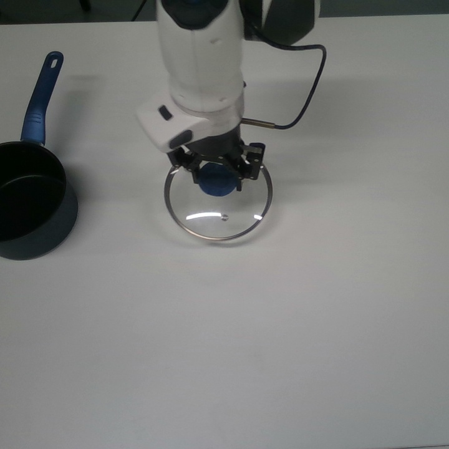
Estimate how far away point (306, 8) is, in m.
0.614
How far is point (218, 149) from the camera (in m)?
0.715
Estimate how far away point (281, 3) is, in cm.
60.4
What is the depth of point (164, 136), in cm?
64.1
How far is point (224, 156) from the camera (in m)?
0.757
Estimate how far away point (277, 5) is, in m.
0.606
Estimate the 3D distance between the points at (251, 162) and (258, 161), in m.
0.011
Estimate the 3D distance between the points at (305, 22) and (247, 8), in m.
0.067
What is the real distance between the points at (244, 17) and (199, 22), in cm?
10.0
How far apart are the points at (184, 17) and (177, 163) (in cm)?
30.0
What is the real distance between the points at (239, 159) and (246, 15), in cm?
22.8
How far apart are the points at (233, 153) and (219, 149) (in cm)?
4.5
